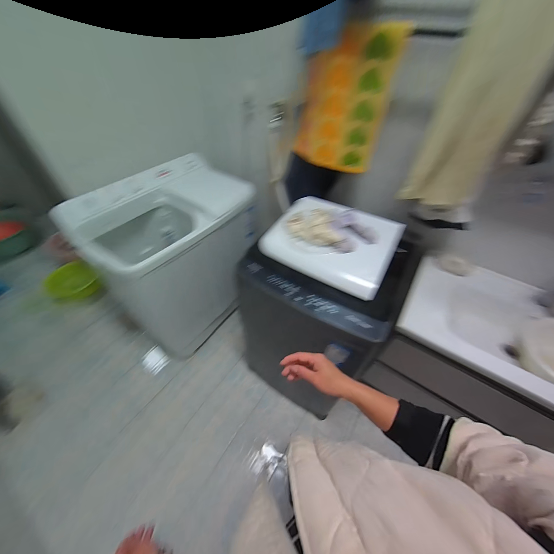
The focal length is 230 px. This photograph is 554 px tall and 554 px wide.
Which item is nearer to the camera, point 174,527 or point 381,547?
point 381,547

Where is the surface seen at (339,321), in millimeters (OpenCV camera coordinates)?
(181, 128, 670)

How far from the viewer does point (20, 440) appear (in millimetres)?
1060

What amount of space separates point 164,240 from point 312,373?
1084mm

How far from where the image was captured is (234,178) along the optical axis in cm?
123.6

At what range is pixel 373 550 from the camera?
17.8 cm

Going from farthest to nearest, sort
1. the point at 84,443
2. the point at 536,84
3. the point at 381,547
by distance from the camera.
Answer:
1. the point at 84,443
2. the point at 536,84
3. the point at 381,547

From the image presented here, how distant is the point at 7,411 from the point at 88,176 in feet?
3.978

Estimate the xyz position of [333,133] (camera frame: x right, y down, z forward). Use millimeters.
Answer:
(208, -524, 852)

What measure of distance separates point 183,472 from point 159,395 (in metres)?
0.388

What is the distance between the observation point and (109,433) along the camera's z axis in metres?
1.140

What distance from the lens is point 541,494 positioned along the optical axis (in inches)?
7.14

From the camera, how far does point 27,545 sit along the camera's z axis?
0.842 m

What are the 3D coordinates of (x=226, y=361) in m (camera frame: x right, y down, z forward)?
(-0.314, 0.521, 1.433)

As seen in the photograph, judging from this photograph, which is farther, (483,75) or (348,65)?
(348,65)

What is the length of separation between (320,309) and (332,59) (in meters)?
0.745

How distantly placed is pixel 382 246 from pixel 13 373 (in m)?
1.949

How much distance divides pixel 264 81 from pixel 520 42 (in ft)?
3.012

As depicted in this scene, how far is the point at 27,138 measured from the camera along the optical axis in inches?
31.60

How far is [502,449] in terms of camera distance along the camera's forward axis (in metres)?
0.274

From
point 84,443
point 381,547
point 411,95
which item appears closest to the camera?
point 381,547

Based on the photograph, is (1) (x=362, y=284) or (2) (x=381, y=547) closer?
(2) (x=381, y=547)

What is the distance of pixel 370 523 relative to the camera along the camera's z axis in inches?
7.52
